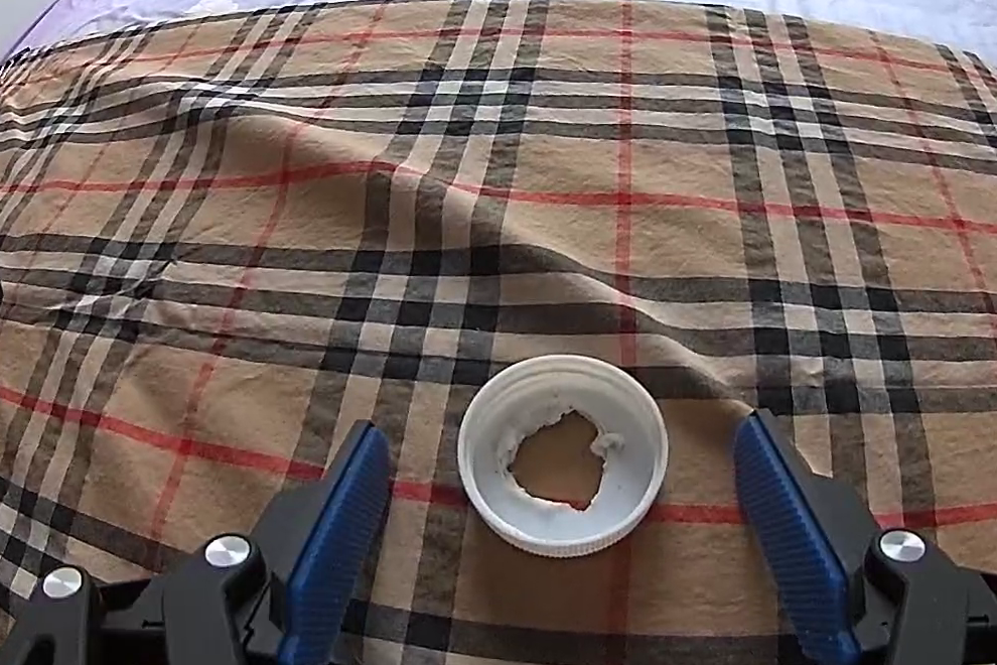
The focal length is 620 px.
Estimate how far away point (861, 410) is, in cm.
12.7
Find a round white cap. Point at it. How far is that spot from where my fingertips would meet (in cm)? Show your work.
Where the fingertips would meet: at (571, 439), depth ~ 12.9 cm
Round white cap: at (564, 473), depth ~ 12.1 cm
Ahead = object depth - fingertip depth = 12.1 - 12.9 = -0.8 cm
Right of the fingertips ~ -0.1 cm
Down from the fingertips ~ 0.5 cm
Total distance = sqrt(ahead**2 + right**2 + down**2) = sqrt((-0.8)**2 + (-0.1)**2 + 0.5**2) = 0.9 cm
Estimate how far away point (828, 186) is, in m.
0.169
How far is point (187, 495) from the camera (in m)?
0.116
